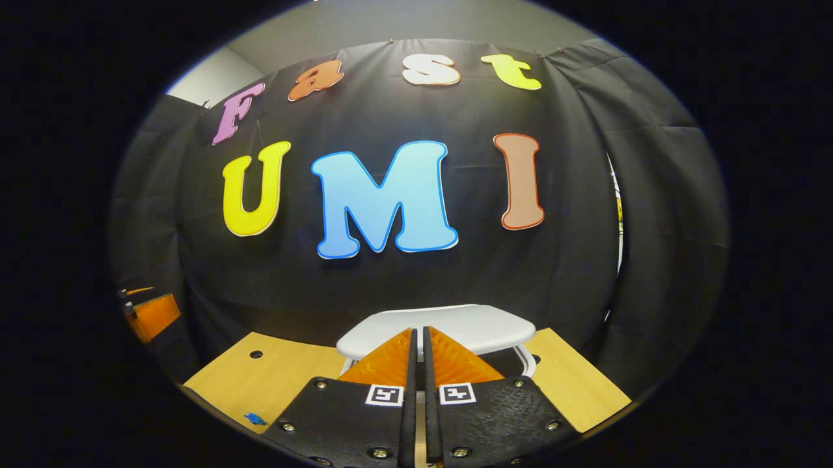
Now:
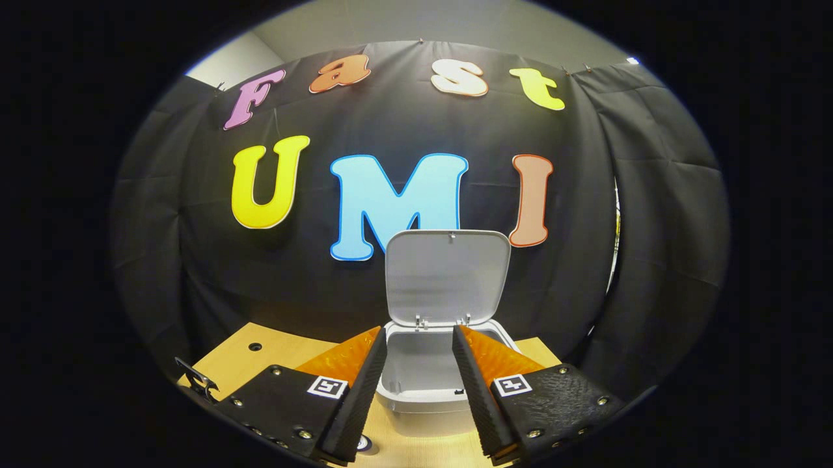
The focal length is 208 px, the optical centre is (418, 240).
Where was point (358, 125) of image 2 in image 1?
[335, 125]
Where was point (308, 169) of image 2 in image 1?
[291, 173]
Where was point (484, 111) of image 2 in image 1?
[459, 97]
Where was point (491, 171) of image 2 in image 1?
[473, 153]
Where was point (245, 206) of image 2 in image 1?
[235, 215]
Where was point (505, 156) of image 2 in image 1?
[485, 137]
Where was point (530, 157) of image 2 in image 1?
[512, 136]
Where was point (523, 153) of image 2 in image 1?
[504, 133]
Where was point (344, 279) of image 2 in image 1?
[334, 279]
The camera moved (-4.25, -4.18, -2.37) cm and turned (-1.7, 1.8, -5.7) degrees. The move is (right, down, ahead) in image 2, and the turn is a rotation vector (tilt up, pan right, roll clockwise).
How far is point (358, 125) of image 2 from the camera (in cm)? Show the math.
In image 1: (335, 125)
Lens distortion: too large to triangulate
Depth by eye ≈ 45.4 cm
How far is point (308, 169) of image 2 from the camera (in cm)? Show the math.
In image 1: (291, 173)
Lens distortion: too large to triangulate
Depth by eye ≈ 45.8 cm
